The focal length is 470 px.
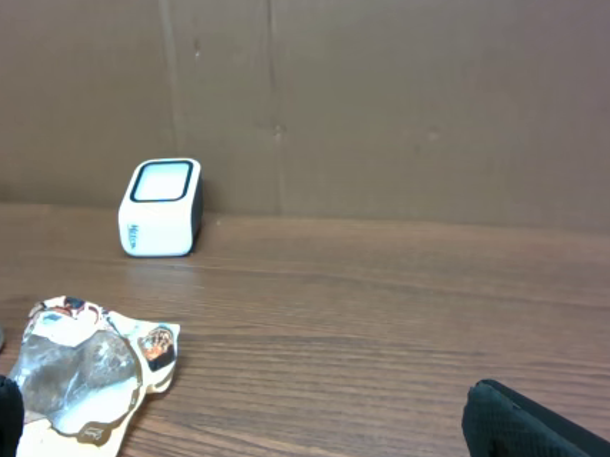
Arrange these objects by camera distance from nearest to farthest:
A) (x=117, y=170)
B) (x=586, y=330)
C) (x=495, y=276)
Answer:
(x=586, y=330)
(x=495, y=276)
(x=117, y=170)

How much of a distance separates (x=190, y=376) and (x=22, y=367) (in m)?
0.126

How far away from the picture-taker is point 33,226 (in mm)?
642

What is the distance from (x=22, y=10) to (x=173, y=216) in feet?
1.296

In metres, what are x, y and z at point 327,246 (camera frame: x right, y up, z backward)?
(0.026, -0.021, -0.566)

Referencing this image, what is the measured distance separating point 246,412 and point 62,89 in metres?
0.566

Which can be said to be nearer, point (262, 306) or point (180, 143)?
point (262, 306)

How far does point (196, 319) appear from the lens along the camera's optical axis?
432 mm

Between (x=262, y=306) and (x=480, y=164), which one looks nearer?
(x=262, y=306)

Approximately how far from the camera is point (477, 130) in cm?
56.8

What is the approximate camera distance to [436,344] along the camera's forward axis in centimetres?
39.9

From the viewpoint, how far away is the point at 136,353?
1.164ft

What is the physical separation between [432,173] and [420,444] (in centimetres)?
36.7

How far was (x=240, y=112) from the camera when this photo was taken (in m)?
0.612

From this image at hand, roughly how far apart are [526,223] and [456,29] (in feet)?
0.812

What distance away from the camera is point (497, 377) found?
1.196 ft

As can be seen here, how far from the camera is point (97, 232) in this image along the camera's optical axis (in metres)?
0.620

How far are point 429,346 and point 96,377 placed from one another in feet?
0.878

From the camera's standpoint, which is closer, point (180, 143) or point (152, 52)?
point (152, 52)

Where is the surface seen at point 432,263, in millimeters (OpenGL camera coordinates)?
(136, -38, -526)

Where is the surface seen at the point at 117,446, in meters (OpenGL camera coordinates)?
(-0.121, -0.142, -0.286)

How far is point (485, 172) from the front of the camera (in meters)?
0.587

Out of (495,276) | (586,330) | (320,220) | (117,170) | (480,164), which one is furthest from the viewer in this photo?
(117,170)
